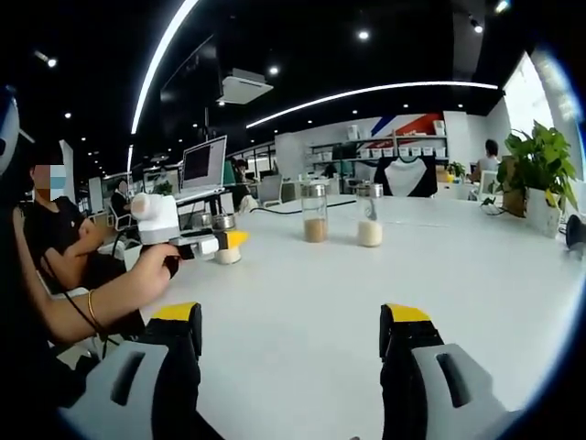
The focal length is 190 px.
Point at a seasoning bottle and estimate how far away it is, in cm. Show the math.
Pixel: (314, 202)
Edges: (303, 213), (326, 212)
Size in the image = sqrt((326 - 303)**2 + (213 - 212)**2) = 23 px
Physical size ~ 4.9 cm
Distance from the camera = focal length * physical size / size in the image = 190 * 4.9 / 23 = 40.5 cm
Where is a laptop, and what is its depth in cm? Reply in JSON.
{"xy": [202, 171], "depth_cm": 83.6}
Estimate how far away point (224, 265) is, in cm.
34.1
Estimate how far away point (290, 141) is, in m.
5.691
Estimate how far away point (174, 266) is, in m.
0.258
